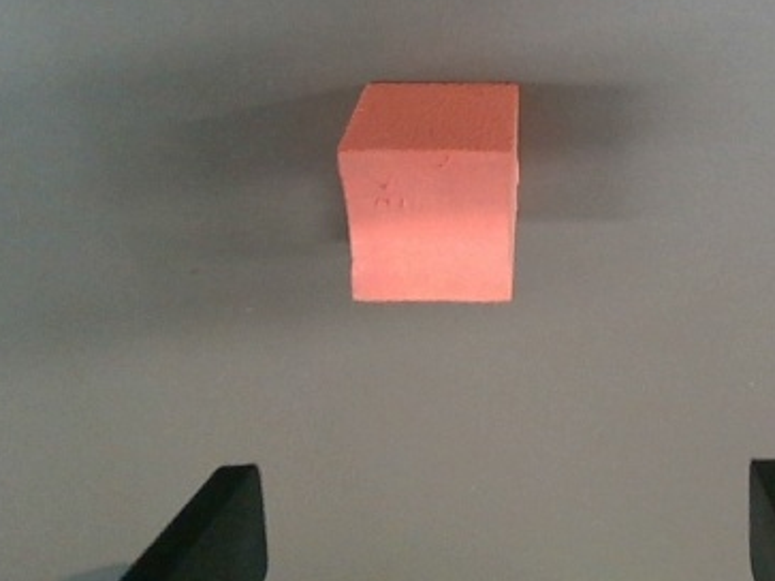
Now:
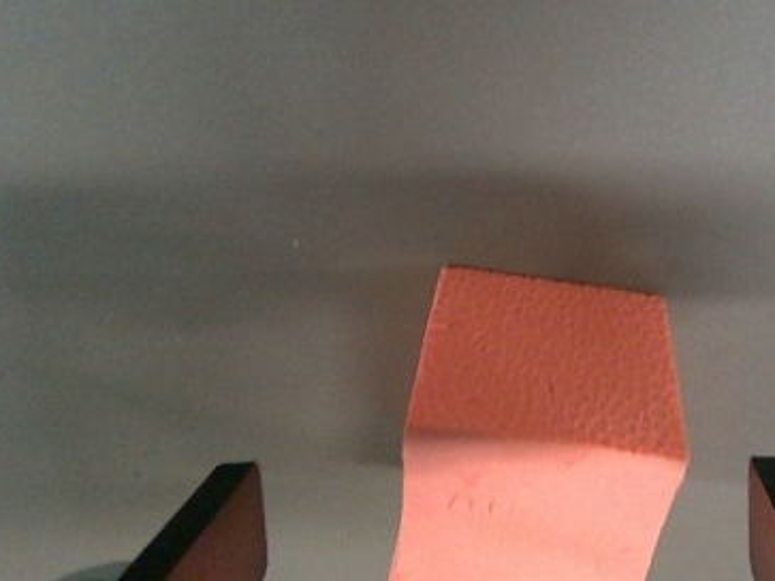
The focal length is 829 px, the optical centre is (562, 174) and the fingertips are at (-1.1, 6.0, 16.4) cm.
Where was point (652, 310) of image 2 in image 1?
[508, 91]
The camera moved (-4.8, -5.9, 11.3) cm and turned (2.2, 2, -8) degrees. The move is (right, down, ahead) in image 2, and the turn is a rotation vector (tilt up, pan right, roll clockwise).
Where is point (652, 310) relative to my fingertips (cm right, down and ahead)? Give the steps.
Match in image 1: (508, 91)
Lens distortion: small
With the camera's turn undone = (508, 91) rotated by (-2.2, -2, 8) degrees = (489, 114)
Disparity in y = 114 − 310 = -196 px
Pixels from centre = 114 − 174 = -60 px
Depth = (focal length × move down − pixels from centre × move ahead) / disparity = (829 × (-5.9) − (-60) × 11.3) / (-196) = (-4891.1 − (-678)) / (-196) = -4213.1 / (-196) = 21.5 cm
Right of the camera = (x − centre x) × depth / focal length = (652 − 562) × 21.5 / 829 = 2.3 cm
Down from the camera = (y − centre y) × depth / focal length = (310 − 174) × 21.5 / 829 = 3.5 cm
From the fingertips = (right, down, depth) − fingertips = (2.3, 3.5, 21.5) − (-1.1, 6.0, 16.4) = (3.4, -2.5, 5.1) cm
Is that point where the fingertips would close? no
